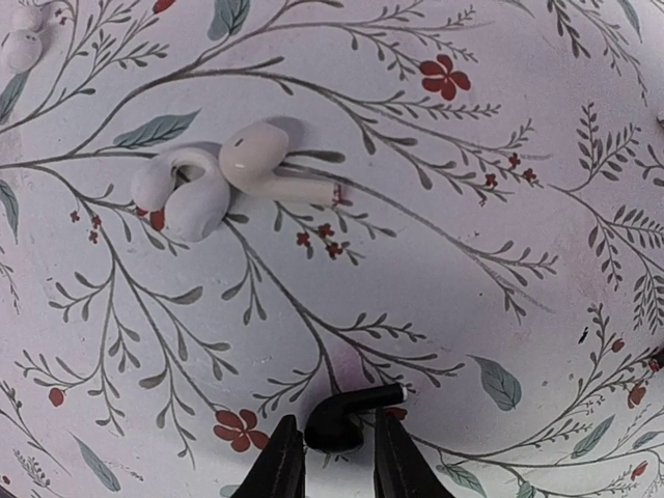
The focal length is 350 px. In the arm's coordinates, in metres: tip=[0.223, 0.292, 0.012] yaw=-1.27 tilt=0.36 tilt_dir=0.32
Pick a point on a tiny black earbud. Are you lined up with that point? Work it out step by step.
Tiny black earbud: at (330, 431)
Going straight down, the gripper lands at: (338, 424)
Error right in the image ≈ -0.003 m
Error up in the image ≈ -0.002 m
Image right, in the arm's axes = (cos(yaw), sin(yaw)) = (cos(-1.27), sin(-1.27)) = (0.296, -0.955)
Image up, in the arm's axes = (-sin(yaw), cos(yaw)) = (0.955, 0.296)
Move = error right * image right + error up * image up = -0.003 * (0.296, -0.955) + (-0.002) * (0.955, 0.296) = (-0.003, 0.002) m
Target = tip + move = (0.223, 0.292) + (-0.003, 0.002) = (0.220, 0.294) m
Length of the move = sqrt((-0.003)^2 + 0.002^2) = 0.004 m
Lined up (within 0.02 m)? 0.004 < 0.02, so yes
